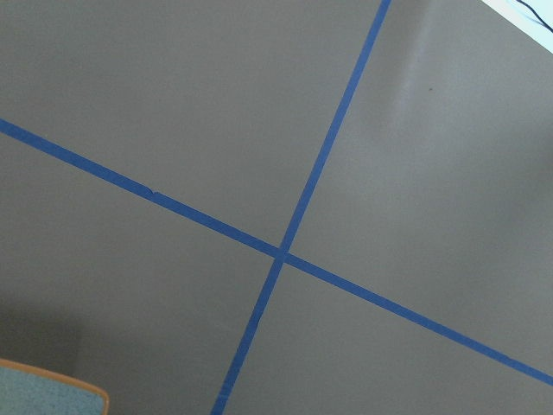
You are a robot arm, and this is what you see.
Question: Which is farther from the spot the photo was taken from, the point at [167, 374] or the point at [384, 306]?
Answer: point at [384, 306]

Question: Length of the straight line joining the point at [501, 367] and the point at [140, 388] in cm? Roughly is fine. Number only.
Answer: 39

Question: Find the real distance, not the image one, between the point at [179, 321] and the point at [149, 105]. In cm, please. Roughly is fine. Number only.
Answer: 20

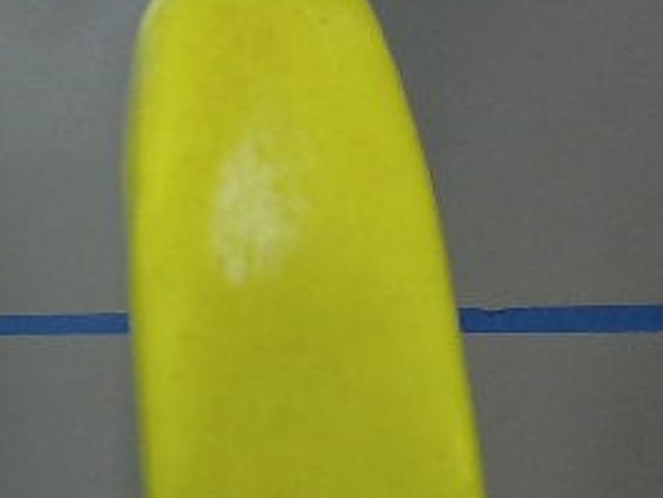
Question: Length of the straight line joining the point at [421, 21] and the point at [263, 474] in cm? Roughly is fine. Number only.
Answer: 40

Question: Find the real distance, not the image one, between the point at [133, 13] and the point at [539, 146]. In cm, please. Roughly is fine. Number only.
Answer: 22

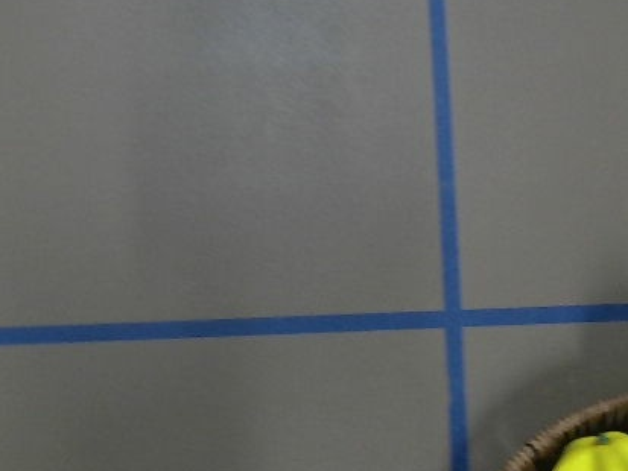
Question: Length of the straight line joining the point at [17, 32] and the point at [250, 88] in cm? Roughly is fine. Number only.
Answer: 14

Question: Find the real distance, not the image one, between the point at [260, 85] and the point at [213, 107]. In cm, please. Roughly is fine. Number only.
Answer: 3

